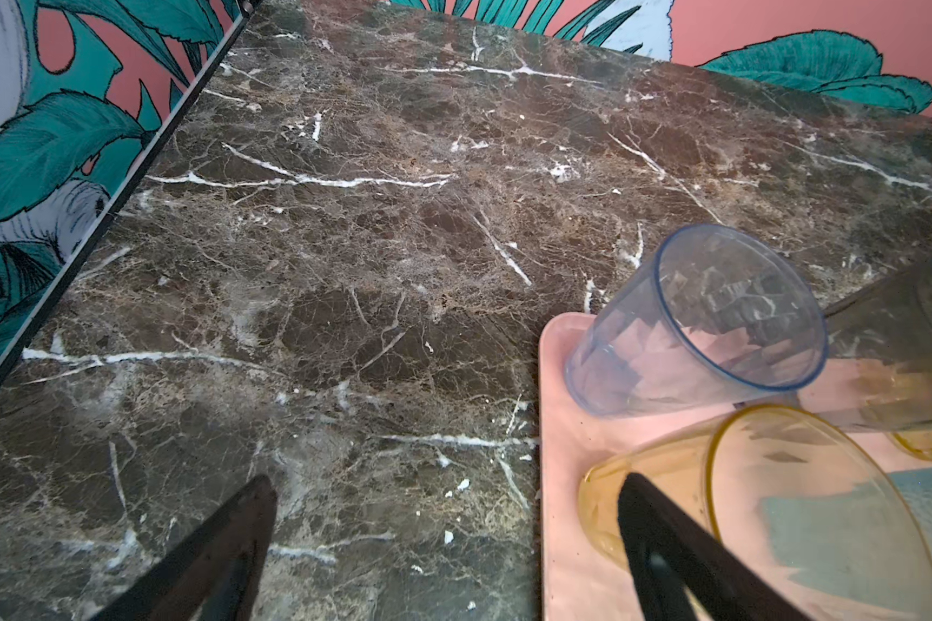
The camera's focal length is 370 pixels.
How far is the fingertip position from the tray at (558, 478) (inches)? 8 in
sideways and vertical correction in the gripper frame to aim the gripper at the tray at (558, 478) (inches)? right: 3 in, down: 6 in
